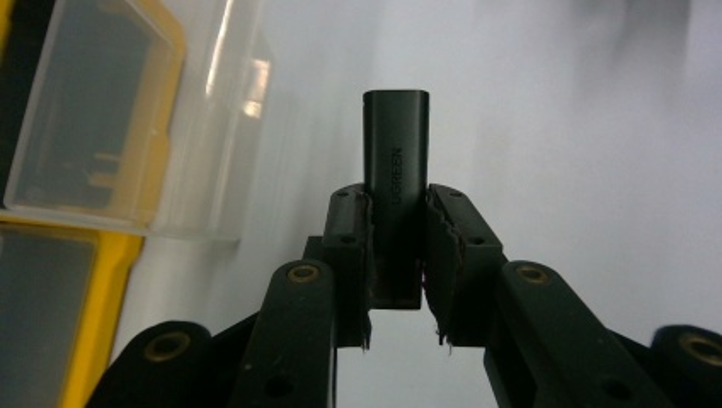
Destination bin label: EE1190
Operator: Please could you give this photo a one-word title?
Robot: Grasped
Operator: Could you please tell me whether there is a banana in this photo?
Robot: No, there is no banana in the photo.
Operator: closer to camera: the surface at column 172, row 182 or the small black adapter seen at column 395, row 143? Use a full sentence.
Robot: Pretty sure it's the small black adapter seen at column 395, row 143.
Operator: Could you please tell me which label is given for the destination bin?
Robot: The destination bin label is EE1190.
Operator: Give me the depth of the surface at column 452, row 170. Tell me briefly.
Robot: About 23.1 cm from the camera.
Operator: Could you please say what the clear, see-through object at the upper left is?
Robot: A clear plastic container
